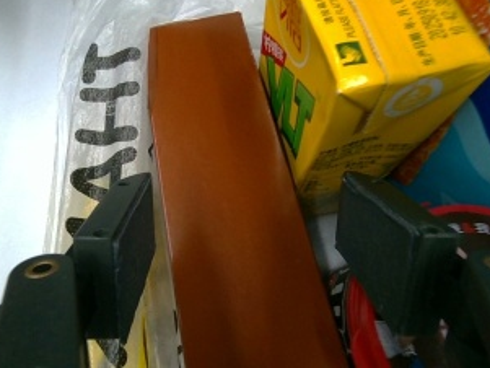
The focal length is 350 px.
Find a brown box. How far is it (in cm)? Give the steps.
Location: (222, 179)
Edges: (164, 211), (294, 189)
Apparent size = sqrt((294 - 164)^2 + (211 - 189)^2) = 132 px
True size: about 4.7 cm
Distance = focal length * true size / apparent size = 350 * 4.7 / 132 = 12.5 cm
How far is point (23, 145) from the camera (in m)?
0.20
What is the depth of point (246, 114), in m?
0.14
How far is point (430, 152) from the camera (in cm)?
12.1
